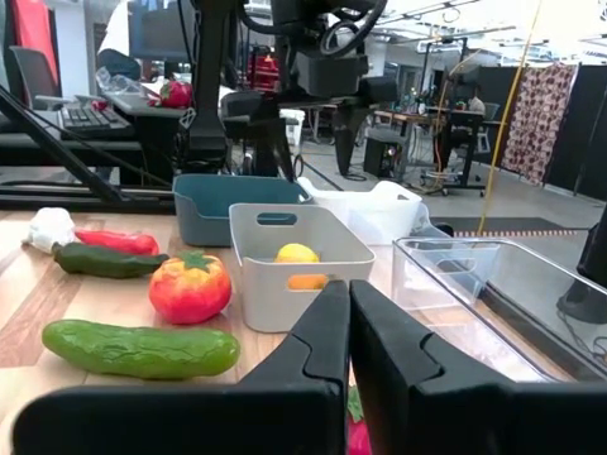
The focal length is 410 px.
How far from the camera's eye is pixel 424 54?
4.77m

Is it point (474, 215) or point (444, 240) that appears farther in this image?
point (474, 215)

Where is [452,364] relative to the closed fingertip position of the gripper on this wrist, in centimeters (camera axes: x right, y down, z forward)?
(1.1, 0.2, -4.6)

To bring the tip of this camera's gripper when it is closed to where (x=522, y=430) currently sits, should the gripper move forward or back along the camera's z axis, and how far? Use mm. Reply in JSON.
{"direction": "back", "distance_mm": 73}

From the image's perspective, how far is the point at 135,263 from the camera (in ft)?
1.60

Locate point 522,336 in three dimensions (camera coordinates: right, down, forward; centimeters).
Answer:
(24.3, 12.1, 45.2)

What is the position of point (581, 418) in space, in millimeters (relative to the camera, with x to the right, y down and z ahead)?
(24, 17, 35)

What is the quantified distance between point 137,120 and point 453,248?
933 mm

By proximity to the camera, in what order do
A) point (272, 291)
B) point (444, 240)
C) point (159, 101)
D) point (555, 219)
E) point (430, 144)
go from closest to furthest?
point (272, 291), point (444, 240), point (159, 101), point (555, 219), point (430, 144)

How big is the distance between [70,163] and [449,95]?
4344 millimetres

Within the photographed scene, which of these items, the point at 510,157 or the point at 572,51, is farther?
the point at 510,157

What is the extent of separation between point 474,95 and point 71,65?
4098mm

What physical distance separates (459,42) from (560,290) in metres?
5.03

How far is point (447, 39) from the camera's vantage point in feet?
15.26

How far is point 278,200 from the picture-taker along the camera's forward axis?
732mm

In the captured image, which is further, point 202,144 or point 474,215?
point 474,215

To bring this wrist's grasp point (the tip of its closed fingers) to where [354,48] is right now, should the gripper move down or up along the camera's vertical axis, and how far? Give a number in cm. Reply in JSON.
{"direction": "up", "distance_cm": 18.3}

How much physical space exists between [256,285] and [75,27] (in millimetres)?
4639

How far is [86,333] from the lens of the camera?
0.32m

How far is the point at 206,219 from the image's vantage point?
582mm

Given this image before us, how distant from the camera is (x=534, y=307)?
1.546ft

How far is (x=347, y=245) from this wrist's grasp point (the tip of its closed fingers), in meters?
0.39

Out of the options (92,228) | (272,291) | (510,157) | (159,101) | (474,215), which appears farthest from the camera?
(510,157)

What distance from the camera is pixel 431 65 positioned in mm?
4820

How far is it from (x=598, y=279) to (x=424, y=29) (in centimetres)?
348.5

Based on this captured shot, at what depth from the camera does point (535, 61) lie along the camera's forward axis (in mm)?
4673

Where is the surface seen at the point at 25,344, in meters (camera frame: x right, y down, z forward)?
(-0.234, 0.098, 0.346)
